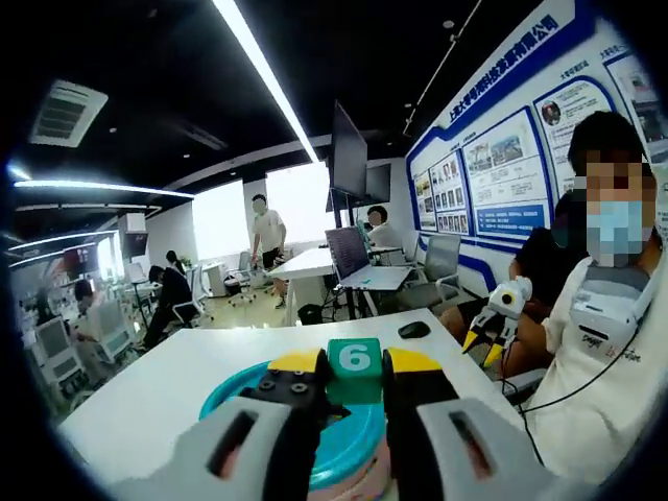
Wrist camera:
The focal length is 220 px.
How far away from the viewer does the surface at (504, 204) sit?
1.58 m
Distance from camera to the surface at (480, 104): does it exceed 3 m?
No
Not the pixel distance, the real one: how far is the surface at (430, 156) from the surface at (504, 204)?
1.81 m
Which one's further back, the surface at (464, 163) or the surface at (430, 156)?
The surface at (430, 156)
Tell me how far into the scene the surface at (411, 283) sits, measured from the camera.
2.28 m
